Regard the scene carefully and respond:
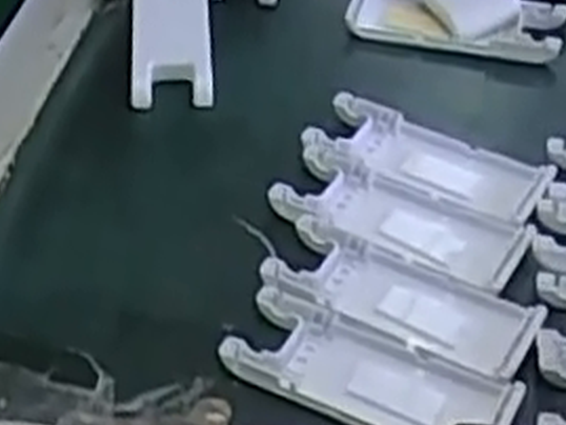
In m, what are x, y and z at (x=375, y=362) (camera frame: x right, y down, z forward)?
(0.034, 0.056, 0.454)

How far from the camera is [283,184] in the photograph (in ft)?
1.681

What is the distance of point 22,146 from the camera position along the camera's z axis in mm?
539

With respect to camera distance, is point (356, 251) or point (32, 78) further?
point (32, 78)

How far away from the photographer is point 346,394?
0.443 metres

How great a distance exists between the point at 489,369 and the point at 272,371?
80 mm

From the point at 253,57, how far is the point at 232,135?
55 mm

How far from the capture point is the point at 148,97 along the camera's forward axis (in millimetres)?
564

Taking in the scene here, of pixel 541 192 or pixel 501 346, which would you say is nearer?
pixel 501 346

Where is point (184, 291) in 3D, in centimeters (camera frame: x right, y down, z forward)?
(-4.0, 3.2, 48.2)

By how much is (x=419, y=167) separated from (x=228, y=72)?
112mm

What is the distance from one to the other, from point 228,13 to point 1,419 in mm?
272

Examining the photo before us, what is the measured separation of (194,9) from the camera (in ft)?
1.986

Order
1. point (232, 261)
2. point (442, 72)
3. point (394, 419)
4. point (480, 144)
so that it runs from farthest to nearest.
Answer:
point (442, 72) > point (480, 144) > point (232, 261) > point (394, 419)

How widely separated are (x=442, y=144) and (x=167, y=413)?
7.44 inches

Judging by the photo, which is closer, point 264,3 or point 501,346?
point 501,346

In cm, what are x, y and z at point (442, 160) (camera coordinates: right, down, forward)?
(7.0, -2.3, 53.3)

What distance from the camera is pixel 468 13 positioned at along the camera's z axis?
59.5 cm

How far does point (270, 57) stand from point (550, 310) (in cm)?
20.4

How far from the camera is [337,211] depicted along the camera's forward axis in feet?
1.655

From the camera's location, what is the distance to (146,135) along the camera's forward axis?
55.6cm

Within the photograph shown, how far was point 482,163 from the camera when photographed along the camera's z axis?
53.1cm

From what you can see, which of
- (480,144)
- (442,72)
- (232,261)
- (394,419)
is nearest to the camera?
(394,419)
